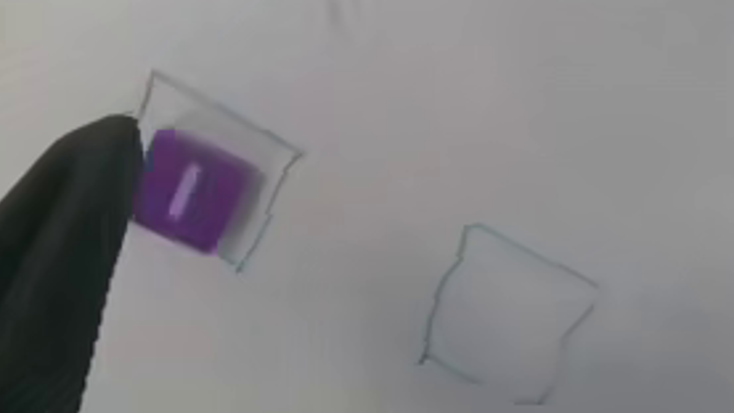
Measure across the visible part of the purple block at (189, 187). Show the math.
Actual size ≈ 3.1 cm
Opposite edges: (165, 236), (211, 144)
Size in the image = √((211 − 165)² + (236 − 144)²) = 103 px
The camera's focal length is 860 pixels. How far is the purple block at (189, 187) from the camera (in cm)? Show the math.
Distance from the camera = focal length × actual size / size in the image = 860 × 3.1 / 103 = 25.9 cm
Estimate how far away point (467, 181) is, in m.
0.28
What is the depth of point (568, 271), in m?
0.29
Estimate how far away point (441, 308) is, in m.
0.29
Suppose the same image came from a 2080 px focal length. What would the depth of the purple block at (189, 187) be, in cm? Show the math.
Distance from the camera = focal length × actual size / size in the image = 2080 × 3.1 / 103 = 62.6 cm
